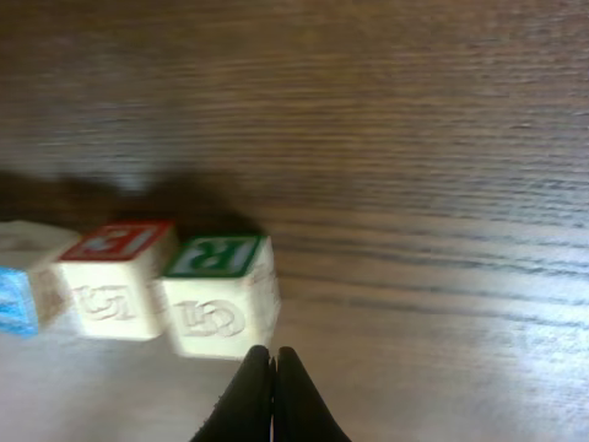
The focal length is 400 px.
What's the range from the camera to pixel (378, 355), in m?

0.16 m

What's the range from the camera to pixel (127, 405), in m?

0.20 m

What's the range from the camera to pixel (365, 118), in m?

0.12 m

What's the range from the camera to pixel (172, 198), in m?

0.14 m

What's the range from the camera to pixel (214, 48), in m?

0.12 m

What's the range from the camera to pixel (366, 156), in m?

0.12 m

